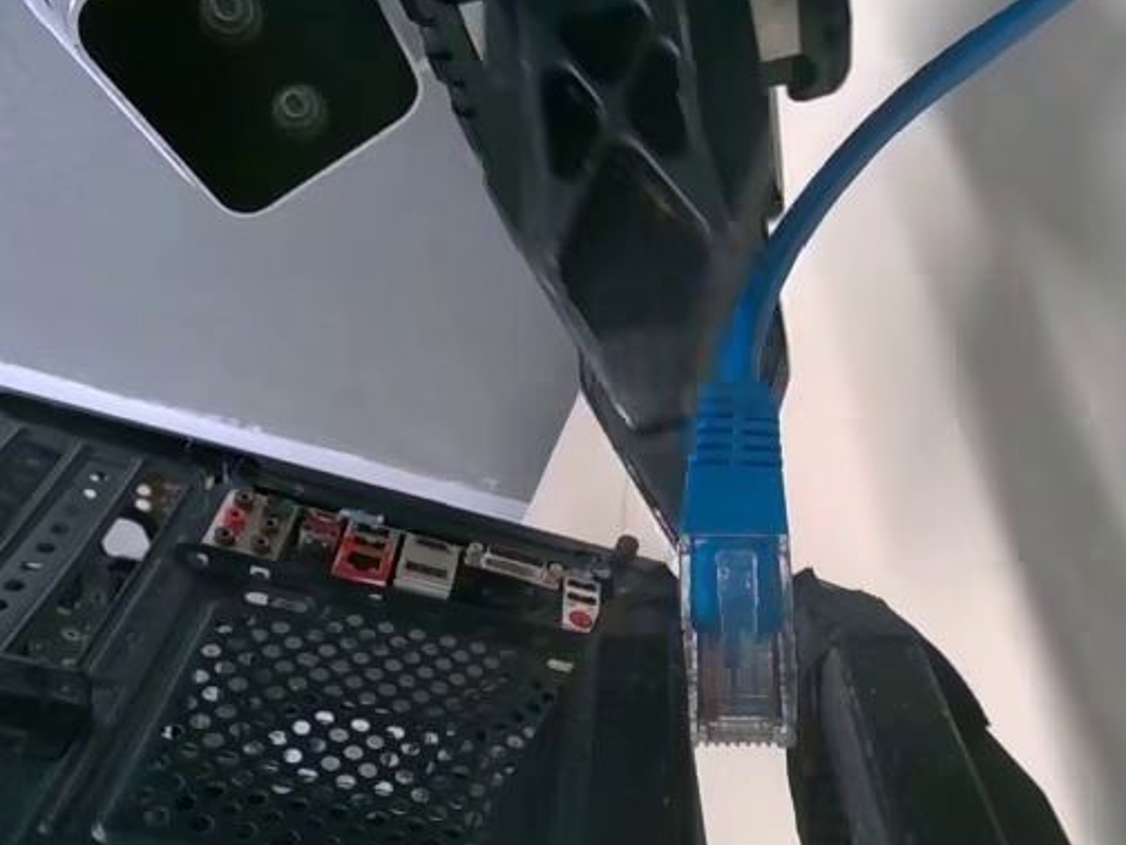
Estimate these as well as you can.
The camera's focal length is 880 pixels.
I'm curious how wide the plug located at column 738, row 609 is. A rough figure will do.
~11mm
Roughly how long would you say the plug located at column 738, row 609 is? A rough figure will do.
~37mm
